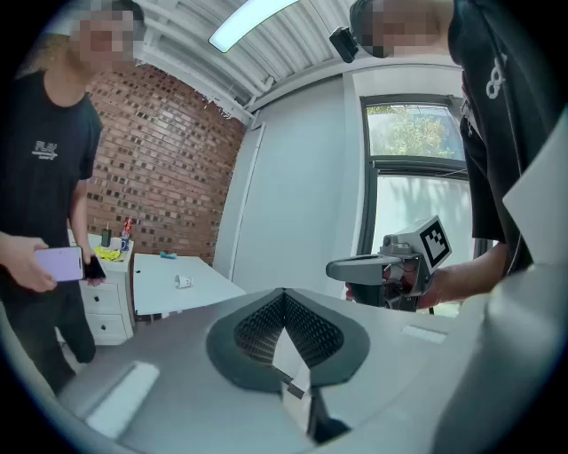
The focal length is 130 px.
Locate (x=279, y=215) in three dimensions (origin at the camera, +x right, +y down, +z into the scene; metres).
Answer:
(-0.043, -0.062, 1.001)

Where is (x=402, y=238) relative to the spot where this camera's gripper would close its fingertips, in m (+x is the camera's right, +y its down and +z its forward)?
(0.184, -0.029, 0.068)

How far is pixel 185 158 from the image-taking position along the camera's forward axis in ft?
3.49

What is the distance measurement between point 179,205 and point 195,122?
894mm

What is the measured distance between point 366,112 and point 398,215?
1.05 meters

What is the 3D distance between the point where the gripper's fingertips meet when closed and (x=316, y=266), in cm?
71.6

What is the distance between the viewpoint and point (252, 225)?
1.15 m

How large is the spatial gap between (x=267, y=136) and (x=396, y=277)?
1.57 meters

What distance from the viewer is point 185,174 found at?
3.614 feet

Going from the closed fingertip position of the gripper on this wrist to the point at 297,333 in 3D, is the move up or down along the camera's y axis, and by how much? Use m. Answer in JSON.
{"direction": "down", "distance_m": 0.026}

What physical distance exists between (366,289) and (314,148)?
3.300ft

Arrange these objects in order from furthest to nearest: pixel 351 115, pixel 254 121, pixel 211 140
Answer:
pixel 254 121
pixel 211 140
pixel 351 115

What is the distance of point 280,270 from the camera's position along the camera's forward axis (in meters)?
0.91

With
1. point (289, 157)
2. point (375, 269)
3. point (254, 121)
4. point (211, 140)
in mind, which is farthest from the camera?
point (254, 121)

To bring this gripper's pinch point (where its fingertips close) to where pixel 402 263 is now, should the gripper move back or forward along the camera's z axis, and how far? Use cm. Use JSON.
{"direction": "forward", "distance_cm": 3.9}

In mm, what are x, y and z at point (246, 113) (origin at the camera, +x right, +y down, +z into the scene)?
(-487, -1410, 1377)

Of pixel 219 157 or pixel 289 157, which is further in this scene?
pixel 219 157

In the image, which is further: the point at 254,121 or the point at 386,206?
the point at 254,121

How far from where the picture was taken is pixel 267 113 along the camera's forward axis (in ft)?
4.62

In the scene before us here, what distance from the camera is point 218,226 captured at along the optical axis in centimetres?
147.2

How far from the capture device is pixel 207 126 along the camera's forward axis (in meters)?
1.17

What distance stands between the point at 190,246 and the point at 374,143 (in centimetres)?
200.5

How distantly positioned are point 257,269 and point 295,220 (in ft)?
1.62

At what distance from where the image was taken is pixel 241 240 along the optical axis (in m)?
1.19

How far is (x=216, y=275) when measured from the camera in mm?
915

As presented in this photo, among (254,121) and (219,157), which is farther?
(254,121)

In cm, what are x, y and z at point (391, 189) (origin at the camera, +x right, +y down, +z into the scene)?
(78.1, -25.5, 81.3)
